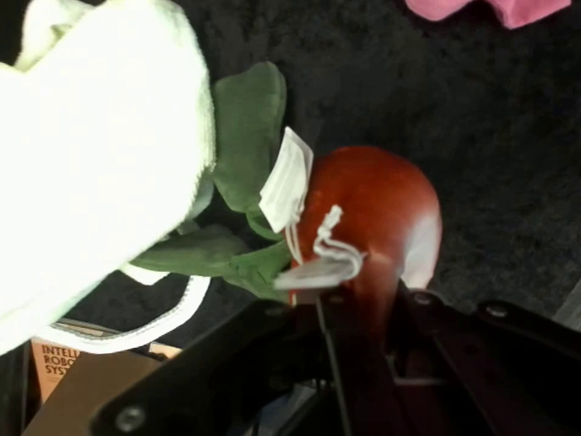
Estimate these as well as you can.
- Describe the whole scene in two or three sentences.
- A black gripper reaches in from the bottom toward a smooth, rounded red object with white tags and dark green leaf-like pieces beside it. A very bright, pale towel fills much of the left side, and a bit of pink material shows at the top. Everything lies on a dark surface, with a printed book or box in the lower left.
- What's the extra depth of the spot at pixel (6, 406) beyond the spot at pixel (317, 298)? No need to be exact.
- 140 cm
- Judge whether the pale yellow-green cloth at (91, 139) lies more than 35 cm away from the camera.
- No
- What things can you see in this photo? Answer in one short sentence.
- A pale towel, a rounded red object with white tags, dark green leaf-like pieces, a bit of pink material, a printed book or box, and a black gripper.
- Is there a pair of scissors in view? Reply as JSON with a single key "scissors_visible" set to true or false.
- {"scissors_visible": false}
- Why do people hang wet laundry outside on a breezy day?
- So it dries faster.
